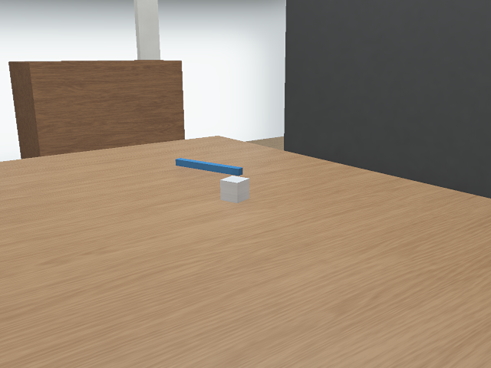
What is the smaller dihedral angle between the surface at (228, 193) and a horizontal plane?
Approx. 90°
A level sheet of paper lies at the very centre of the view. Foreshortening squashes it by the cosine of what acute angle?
Approx. 75°
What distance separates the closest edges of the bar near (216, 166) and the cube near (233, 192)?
Approx. 4.4 inches
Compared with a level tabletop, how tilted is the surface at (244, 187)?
Approx. 90°
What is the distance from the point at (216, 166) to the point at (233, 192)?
Approx. 7.0 inches
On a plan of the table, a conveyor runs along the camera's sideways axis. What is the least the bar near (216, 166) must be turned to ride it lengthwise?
Approx. 35°
